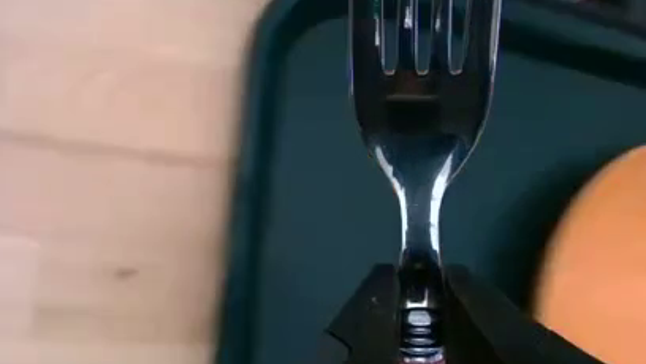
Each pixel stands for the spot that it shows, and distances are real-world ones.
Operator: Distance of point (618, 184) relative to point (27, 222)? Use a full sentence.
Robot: The distance separating point (27, 222) and point (618, 184) is roughly 31.6 cm.
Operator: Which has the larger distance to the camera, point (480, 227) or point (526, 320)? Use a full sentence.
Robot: Between point (526, 320) and point (480, 227), the one that lies farther from the camera is point (480, 227).
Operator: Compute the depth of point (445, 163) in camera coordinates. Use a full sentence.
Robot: Judging by eye, point (445, 163) is 9.9 cm from the camera.
